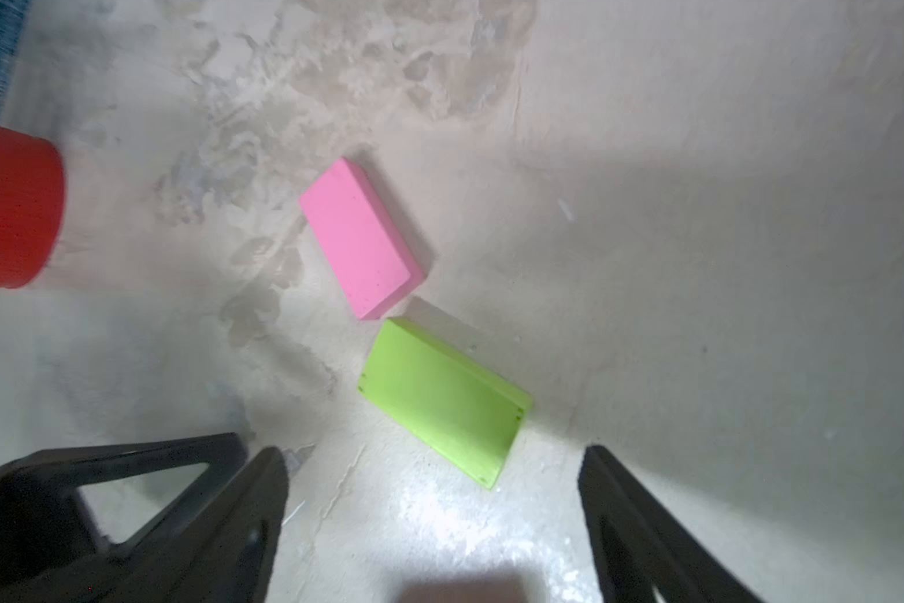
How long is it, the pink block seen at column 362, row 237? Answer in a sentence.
It's about 62 millimetres long.

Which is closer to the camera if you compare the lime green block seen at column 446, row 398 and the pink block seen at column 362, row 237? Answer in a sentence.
The lime green block is nearer the lens.

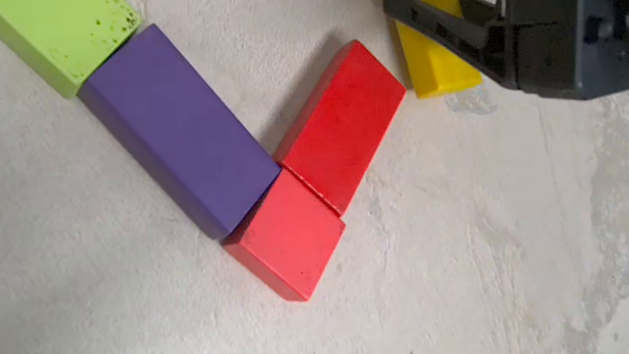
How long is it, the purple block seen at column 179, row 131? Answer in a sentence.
It's about 61 millimetres long.

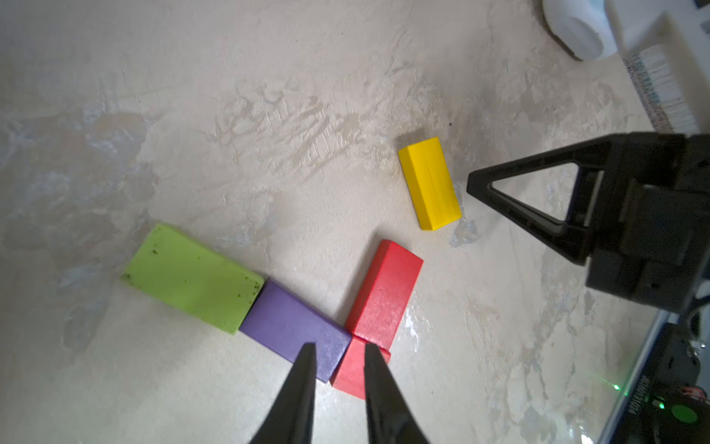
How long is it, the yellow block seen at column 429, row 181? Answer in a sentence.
It's about 62 millimetres long.

